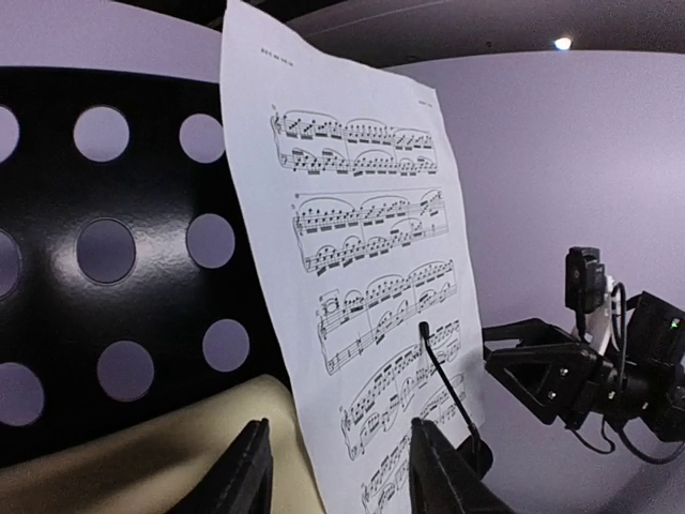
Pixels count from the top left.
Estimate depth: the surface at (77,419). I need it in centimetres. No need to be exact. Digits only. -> 9
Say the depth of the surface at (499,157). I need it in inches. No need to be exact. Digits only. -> 24
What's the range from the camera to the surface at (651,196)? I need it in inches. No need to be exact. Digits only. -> 18
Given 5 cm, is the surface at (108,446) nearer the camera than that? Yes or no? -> No.
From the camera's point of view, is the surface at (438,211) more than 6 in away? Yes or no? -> Yes.
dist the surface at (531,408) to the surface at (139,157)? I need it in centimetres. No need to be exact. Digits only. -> 30
